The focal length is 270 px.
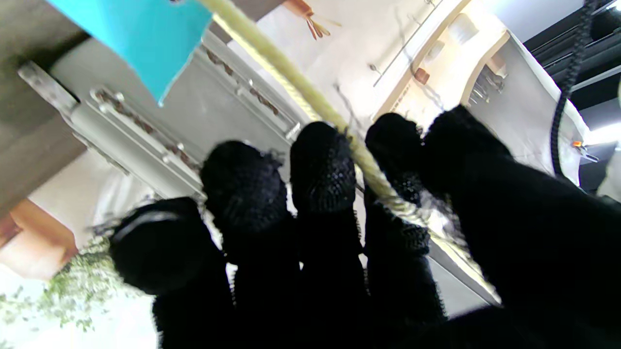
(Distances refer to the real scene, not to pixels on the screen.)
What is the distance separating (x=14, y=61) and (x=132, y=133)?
12.9 cm

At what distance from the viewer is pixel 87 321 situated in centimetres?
39.6

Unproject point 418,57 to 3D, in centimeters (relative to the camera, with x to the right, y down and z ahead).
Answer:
(31.4, -34.5, 75.0)

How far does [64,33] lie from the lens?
26.1 cm

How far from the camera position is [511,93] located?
88.4cm

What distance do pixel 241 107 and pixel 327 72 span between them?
1.326 ft

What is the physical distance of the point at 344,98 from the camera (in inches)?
25.19

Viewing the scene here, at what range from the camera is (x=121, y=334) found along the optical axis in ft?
1.34

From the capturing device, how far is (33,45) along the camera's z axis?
0.25 meters

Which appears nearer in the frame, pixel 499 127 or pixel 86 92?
pixel 86 92

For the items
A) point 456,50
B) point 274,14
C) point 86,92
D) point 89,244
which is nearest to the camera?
point 86,92

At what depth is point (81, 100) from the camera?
0.25 metres

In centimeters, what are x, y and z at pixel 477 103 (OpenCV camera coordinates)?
(52.2, -23.5, 81.3)

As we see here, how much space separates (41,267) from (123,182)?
16.4cm

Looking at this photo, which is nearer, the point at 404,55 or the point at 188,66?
the point at 188,66

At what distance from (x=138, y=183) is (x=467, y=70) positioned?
943 millimetres

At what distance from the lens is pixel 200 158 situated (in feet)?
0.90

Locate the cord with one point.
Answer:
(310, 99)
